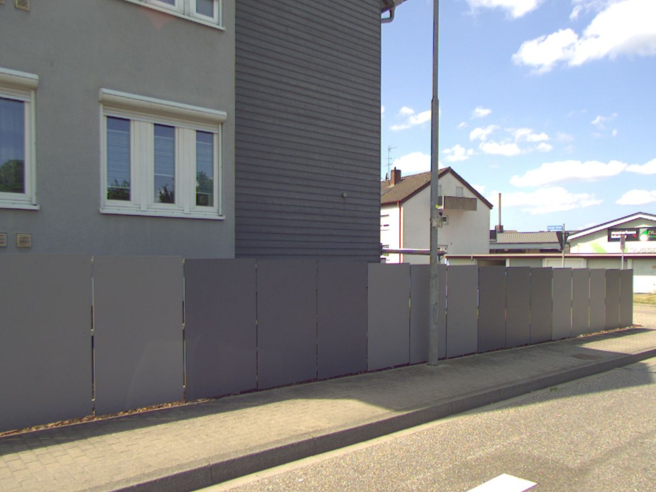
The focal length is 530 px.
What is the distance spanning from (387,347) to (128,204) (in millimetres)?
3923

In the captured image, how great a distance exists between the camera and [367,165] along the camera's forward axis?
1137 centimetres

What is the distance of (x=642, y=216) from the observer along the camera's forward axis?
48210mm

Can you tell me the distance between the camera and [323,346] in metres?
6.51

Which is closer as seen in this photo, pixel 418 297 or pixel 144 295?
pixel 144 295

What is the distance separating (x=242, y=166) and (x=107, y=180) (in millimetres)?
2965

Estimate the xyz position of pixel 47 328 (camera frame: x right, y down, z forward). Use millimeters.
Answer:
(-2387, 668, 4384)

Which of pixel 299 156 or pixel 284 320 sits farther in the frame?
pixel 299 156

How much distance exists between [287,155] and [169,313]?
212 inches

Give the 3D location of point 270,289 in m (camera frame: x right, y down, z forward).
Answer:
(-0.66, 0.48, 5.99)

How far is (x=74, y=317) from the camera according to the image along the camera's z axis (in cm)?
455

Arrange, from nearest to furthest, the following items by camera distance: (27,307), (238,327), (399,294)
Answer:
(27,307) < (238,327) < (399,294)

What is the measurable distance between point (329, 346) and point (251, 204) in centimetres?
367

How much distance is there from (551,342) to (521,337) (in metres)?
0.88

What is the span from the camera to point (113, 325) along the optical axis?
4758 millimetres

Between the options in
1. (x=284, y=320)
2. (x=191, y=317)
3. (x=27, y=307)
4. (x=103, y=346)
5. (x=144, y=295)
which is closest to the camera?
(x=27, y=307)

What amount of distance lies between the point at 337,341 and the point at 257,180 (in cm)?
390

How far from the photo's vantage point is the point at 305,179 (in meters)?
10.2

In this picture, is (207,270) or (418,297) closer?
(207,270)

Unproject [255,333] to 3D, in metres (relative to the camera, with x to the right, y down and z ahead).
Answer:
(-0.81, 0.94, 5.85)

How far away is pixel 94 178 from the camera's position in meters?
6.48

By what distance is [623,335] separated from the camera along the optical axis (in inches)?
465

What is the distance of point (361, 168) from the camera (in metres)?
11.2
